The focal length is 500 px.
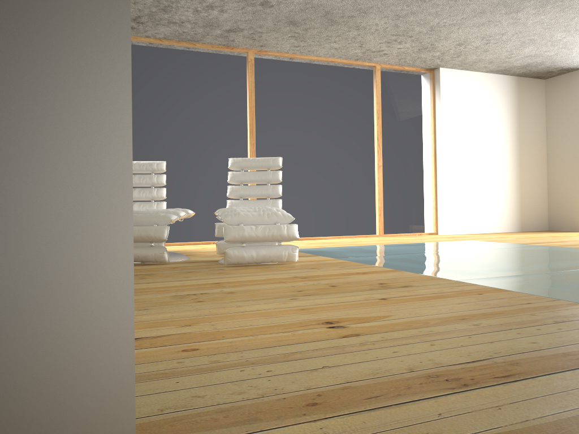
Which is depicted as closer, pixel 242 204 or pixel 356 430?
pixel 356 430

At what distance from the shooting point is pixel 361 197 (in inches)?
274

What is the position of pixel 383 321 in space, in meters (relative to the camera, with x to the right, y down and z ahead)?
(0.34, 0.43, 1.83)

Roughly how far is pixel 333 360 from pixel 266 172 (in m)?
3.92

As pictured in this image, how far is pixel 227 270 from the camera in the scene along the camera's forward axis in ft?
11.3

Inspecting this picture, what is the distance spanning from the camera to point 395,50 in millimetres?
6473

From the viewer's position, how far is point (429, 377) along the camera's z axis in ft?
3.99

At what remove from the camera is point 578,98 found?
299 inches

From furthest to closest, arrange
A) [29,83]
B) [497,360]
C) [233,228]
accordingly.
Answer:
[233,228] > [497,360] > [29,83]

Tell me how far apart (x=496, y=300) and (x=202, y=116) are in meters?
4.64

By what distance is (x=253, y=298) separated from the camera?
7.71 feet

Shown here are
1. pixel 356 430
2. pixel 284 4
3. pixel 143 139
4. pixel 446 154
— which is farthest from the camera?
pixel 446 154

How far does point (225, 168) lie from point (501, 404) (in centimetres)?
539

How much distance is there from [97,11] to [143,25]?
5.45 metres

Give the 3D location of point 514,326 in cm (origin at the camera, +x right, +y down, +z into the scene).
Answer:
(77, 43, 171)

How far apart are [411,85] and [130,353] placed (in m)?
7.30

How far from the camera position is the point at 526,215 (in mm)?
7921

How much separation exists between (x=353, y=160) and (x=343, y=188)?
418mm

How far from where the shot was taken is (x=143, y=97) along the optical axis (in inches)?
231

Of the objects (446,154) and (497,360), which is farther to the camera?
(446,154)

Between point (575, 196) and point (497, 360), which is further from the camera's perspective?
point (575, 196)

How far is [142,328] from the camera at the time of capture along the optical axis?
1772mm

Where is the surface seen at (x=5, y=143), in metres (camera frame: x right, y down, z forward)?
(-0.27, -0.06, 0.48)
